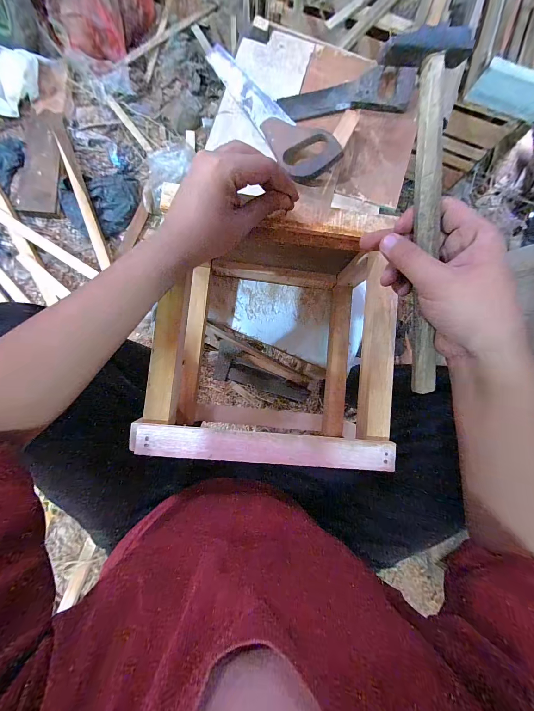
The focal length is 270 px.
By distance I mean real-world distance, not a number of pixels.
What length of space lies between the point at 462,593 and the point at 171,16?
5.505 ft

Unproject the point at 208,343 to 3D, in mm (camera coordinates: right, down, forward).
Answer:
(-167, -32, 782)

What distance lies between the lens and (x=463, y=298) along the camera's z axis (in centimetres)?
21.1

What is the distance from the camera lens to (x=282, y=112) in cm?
52.9

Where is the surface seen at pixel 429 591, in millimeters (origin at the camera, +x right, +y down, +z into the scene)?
(170, 246, 290)

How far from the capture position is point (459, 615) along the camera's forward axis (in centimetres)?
26.7

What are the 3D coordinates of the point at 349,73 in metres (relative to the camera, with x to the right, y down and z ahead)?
(0.168, -0.574, 0.551)

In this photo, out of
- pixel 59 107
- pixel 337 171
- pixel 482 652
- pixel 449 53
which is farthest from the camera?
pixel 59 107

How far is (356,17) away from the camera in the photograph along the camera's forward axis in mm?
599

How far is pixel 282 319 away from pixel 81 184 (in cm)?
80.5

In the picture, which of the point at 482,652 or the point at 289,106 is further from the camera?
the point at 289,106

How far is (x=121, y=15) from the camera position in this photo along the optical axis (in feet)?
2.931

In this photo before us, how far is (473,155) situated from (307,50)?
57.3 cm

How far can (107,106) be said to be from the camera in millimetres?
912

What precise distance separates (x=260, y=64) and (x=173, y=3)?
82.7cm

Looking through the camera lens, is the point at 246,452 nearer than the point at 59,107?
Yes

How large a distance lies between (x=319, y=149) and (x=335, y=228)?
0.308m

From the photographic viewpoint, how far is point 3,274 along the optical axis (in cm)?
80.6

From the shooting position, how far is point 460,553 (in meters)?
0.285

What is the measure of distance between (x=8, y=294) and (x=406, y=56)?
1.028m

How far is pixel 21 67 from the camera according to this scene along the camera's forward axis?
871mm

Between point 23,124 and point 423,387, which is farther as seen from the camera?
point 23,124

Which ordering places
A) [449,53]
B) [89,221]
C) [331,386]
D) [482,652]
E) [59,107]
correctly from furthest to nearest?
[59,107] → [89,221] → [331,386] → [482,652] → [449,53]
